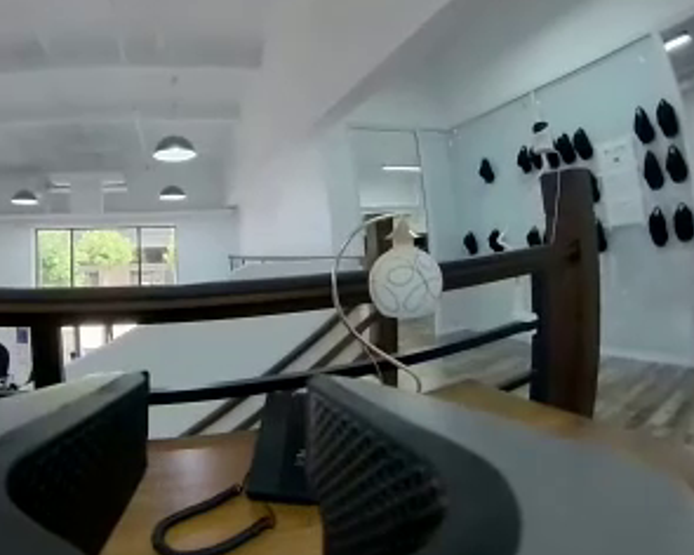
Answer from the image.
**Question:** how far the point at (485, 179) from the telephone seen at (278, 452)
A: 1.05 m
B: 4.03 m
C: 0.53 m
D: 2.06 m
**Answer:** B

**Question:** Which one is closer to the lens, the telephone seen at (278, 452) or the point at (514, 45), in this image?
A: the point at (514, 45)
B: the telephone seen at (278, 452)
**Answer:** B

**Question:** Range to the point at (481, 158)?
A: 3.97 m
B: 2.30 m
**Answer:** A

